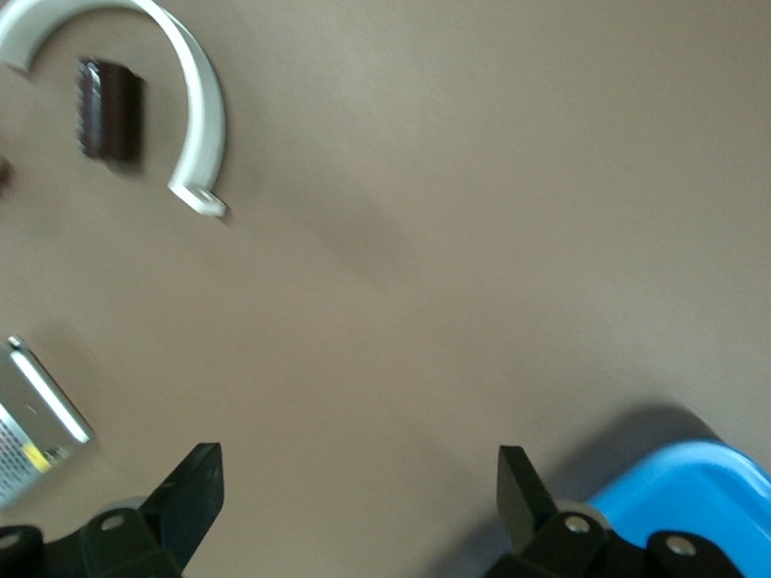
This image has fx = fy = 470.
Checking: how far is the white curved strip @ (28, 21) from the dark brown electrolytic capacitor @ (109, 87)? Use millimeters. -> 75 mm
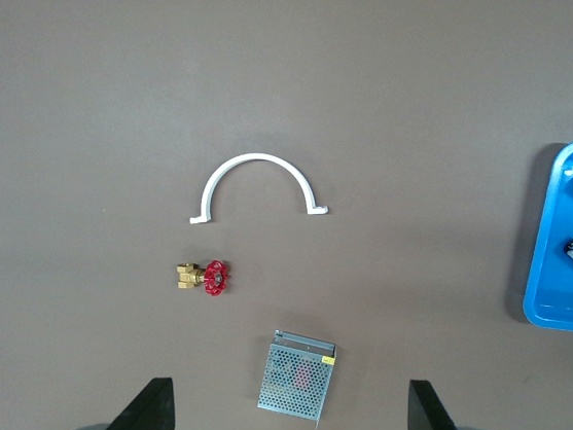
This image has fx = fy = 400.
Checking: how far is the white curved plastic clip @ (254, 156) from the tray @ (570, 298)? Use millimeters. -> 508 mm
